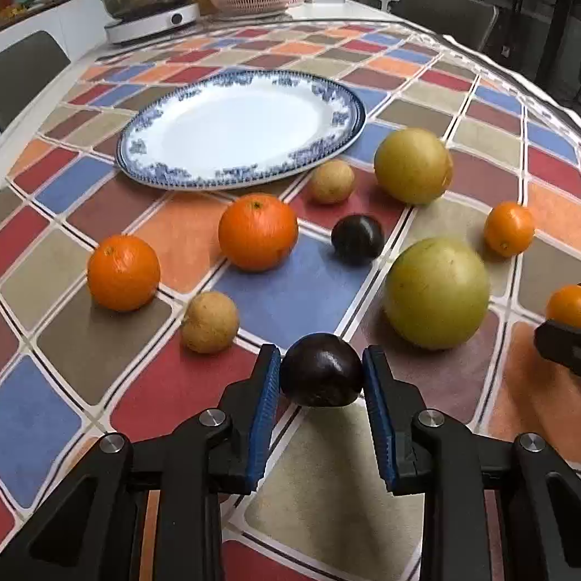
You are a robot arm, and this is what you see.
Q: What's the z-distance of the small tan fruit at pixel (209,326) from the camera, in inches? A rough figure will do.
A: 5 in
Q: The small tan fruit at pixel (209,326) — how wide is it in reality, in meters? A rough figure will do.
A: 0.02 m
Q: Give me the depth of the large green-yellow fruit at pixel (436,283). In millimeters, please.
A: 128 mm
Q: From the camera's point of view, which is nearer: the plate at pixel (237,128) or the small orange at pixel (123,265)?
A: the small orange
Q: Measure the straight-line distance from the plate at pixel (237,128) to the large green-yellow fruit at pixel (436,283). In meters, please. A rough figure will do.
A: 0.22 m
